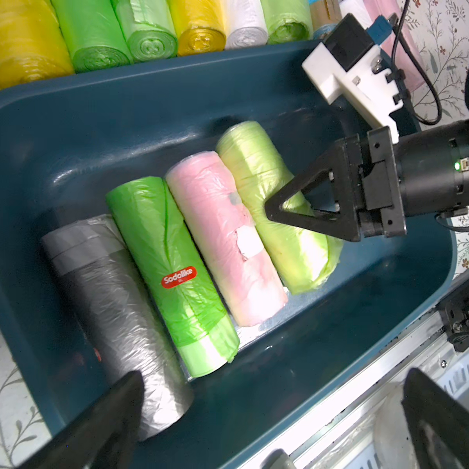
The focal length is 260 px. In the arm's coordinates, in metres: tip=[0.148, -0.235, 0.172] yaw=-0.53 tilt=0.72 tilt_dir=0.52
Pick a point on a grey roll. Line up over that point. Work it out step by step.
Grey roll: pixel (101, 282)
Spot straight below the gripper: (212, 326)
Gap right in the picture ~ -0.073 m
Gap up in the picture ~ 0.031 m
Picture right, in the arm's axes = (cos(yaw), sin(yaw)) = (cos(-0.53), sin(-0.53)) = (0.863, -0.506)
Picture up, in the arm's axes = (-sin(yaw), cos(yaw)) = (0.506, 0.863)
Move = gap right * picture right + gap up * picture up = -0.073 * (0.863, -0.506) + 0.031 * (0.506, 0.863) = (-0.047, 0.064) m
Target = tip + move = (0.148, -0.235) + (-0.047, 0.064) = (0.101, -0.171) m
Length of the move = sqrt((-0.047)**2 + 0.064**2) = 0.079 m
Lined up before moving (within 0.02 m)? 0.079 >= 0.02, so no
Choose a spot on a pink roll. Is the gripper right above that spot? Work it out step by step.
Pink roll: pixel (200, 179)
Spot straight below the gripper: (212, 326)
Gap right in the picture ~ -0.013 m
Gap up in the picture ~ 0.101 m
Picture right, in the arm's axes = (cos(yaw), sin(yaw)) = (cos(-0.53), sin(-0.53)) = (0.863, -0.506)
Picture up, in the arm's axes = (-sin(yaw), cos(yaw)) = (0.506, 0.863)
Move = gap right * picture right + gap up * picture up = -0.013 * (0.863, -0.506) + 0.101 * (0.506, 0.863) = (0.040, 0.094) m
Target = tip + move = (0.148, -0.235) + (0.040, 0.094) = (0.188, -0.141) m
Length of the move = sqrt(0.040**2 + 0.094**2) = 0.102 m
Lined up (within 0.02 m)? 0.102 >= 0.02, so no
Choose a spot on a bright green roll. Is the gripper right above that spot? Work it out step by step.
Bright green roll: pixel (304, 253)
Spot straight below the gripper: (212, 326)
Gap right in the picture ~ 0.071 m
Gap up in the picture ~ 0.052 m
Picture right, in the arm's axes = (cos(yaw), sin(yaw)) = (cos(-0.53), sin(-0.53)) = (0.863, -0.506)
Picture up, in the arm's axes = (-sin(yaw), cos(yaw)) = (0.506, 0.863)
Move = gap right * picture right + gap up * picture up = 0.071 * (0.863, -0.506) + 0.052 * (0.506, 0.863) = (0.088, 0.009) m
Target = tip + move = (0.148, -0.235) + (0.088, 0.009) = (0.236, -0.226) m
Length of the move = sqrt(0.088**2 + 0.009**2) = 0.088 m
Lined up (within 0.02 m)? 0.088 >= 0.02, so no
